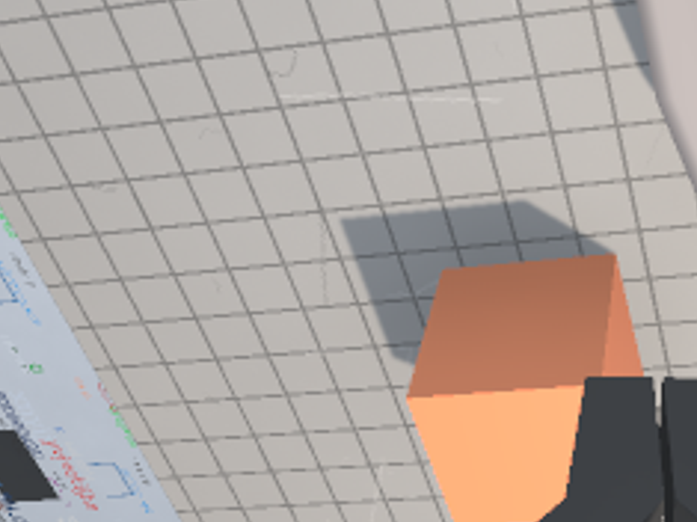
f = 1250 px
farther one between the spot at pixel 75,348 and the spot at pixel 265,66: spot at pixel 75,348
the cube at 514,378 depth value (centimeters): 23.1
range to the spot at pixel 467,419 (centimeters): 23.6
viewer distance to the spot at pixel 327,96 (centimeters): 24.1
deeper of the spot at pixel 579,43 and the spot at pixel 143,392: spot at pixel 143,392
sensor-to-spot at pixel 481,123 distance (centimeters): 23.7
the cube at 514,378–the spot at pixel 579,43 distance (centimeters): 6.2
